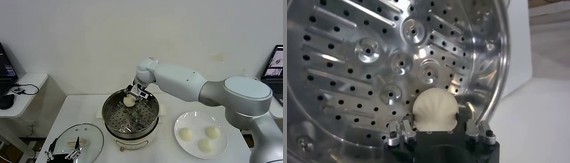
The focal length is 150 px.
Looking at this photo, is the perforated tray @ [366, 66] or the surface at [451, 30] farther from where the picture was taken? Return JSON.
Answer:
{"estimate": "surface at [451, 30]"}
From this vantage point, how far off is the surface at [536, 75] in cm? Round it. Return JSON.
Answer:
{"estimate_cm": 64}
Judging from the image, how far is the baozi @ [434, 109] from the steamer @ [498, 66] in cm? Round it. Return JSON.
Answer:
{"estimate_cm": 12}
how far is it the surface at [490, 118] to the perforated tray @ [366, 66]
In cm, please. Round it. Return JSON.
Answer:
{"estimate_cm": 22}
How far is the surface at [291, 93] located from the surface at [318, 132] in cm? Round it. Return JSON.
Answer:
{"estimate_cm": 6}
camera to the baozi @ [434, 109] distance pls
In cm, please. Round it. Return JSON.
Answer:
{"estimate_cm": 24}
